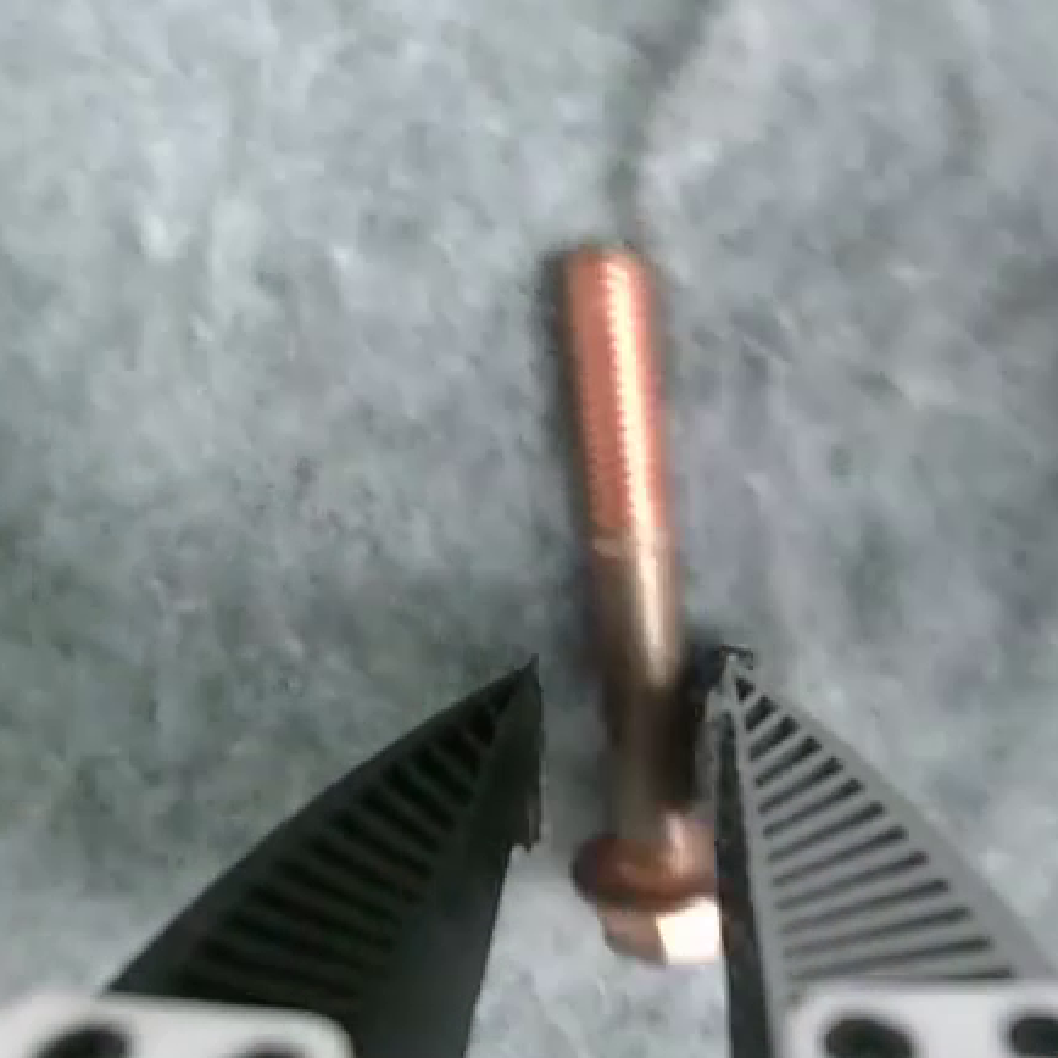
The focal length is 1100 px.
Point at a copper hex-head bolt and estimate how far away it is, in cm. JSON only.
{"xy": [649, 873], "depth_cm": 11.8}
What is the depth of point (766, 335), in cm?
11.3
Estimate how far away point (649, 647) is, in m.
0.118
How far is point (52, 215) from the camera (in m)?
0.118
